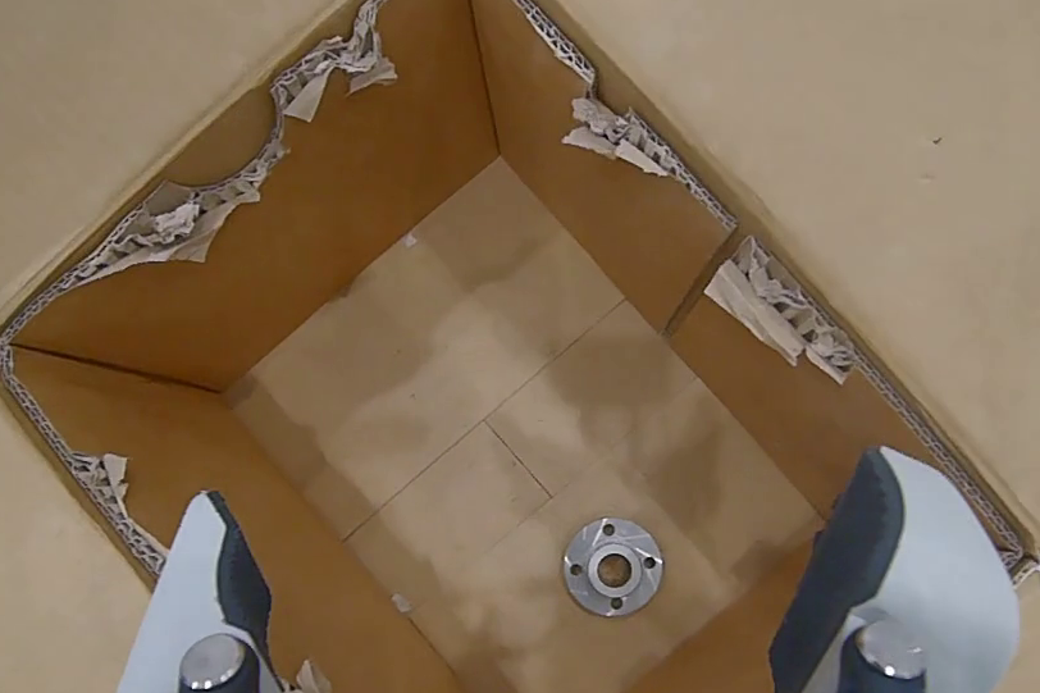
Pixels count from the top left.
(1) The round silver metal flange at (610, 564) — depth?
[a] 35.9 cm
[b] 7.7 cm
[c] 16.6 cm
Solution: a
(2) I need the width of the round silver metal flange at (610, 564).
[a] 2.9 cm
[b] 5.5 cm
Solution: b
